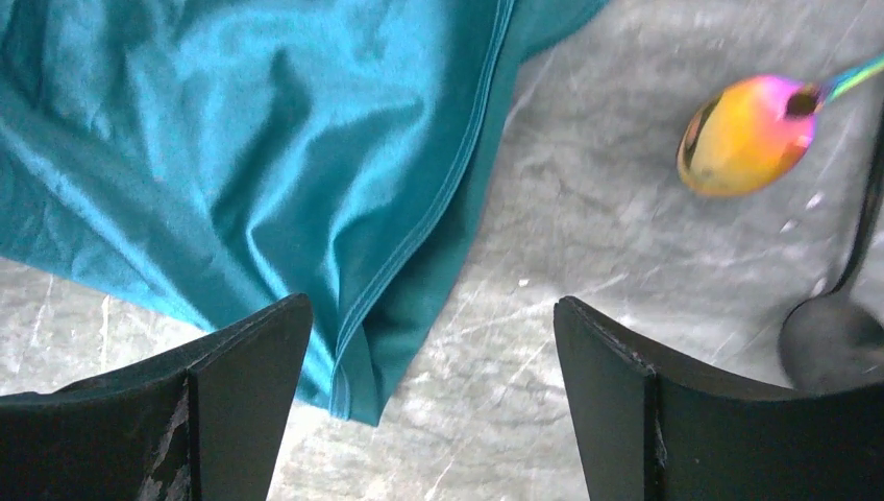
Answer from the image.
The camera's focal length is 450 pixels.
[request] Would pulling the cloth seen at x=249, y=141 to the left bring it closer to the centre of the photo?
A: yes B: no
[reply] B
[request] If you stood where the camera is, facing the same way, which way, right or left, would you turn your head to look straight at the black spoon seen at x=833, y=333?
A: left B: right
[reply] B
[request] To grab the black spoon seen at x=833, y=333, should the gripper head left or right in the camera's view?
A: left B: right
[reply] B
